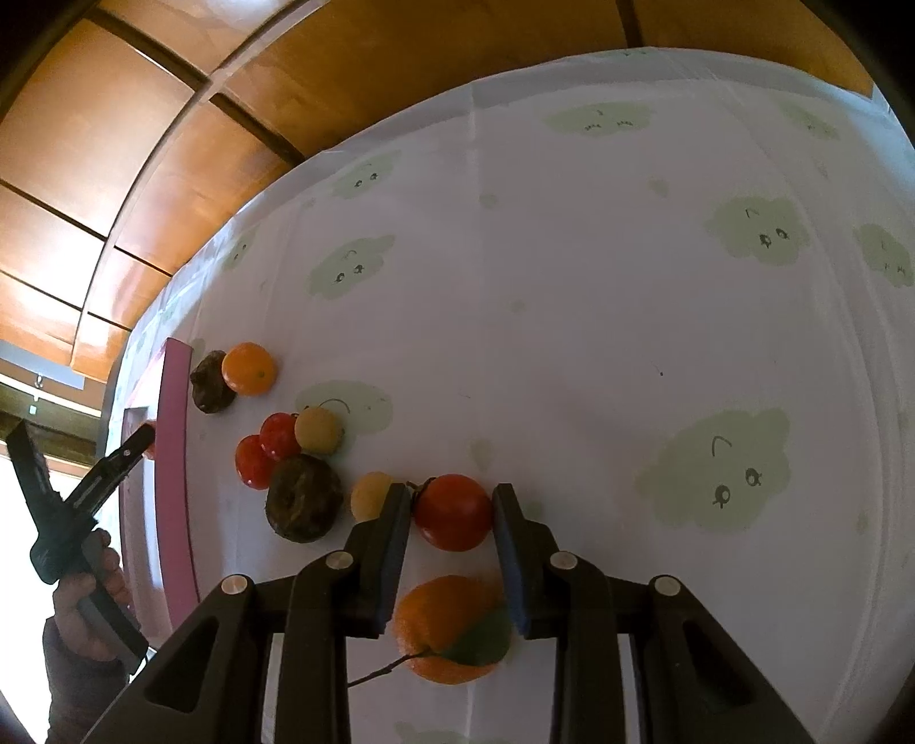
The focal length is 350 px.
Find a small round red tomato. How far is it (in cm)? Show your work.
Position in the image: (452, 513)
Opposite edges: (427, 540), (481, 486)
Span in pixels = sqrt((481 - 427)**2 + (540 - 486)**2) = 76 px
Actual span ~ 2.6 cm
Distance = focal length * actual span / span in pixels = 350 * 2.6 / 76 = 12.0 cm
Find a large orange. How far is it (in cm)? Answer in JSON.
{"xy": [249, 370], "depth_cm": 18.5}
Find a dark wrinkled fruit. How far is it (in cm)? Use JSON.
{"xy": [306, 491], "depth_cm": 14.2}
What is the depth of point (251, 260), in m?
0.269
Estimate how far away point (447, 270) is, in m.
0.166
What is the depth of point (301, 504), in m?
0.140
